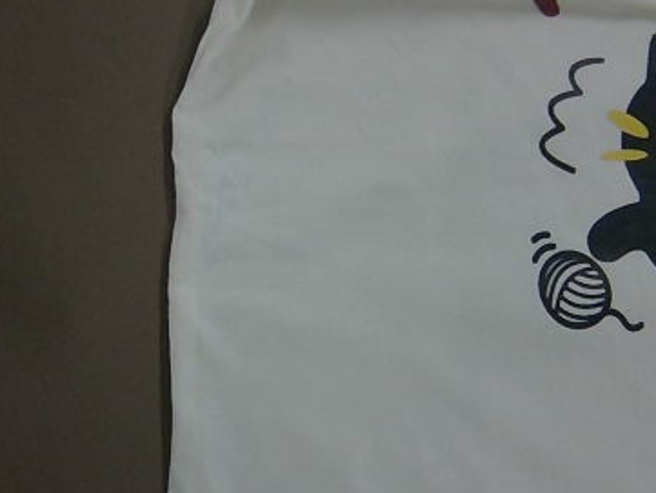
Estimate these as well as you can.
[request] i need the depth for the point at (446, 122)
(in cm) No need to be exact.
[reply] Estimated at 33cm.
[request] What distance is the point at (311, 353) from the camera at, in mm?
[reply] Looks like 305mm.
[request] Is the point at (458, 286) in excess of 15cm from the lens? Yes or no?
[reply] yes
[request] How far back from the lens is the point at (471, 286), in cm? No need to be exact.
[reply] 33cm or so.
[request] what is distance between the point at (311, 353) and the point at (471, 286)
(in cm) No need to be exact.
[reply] 7cm or so.
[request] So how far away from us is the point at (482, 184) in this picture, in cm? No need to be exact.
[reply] I'd estimate 33cm.
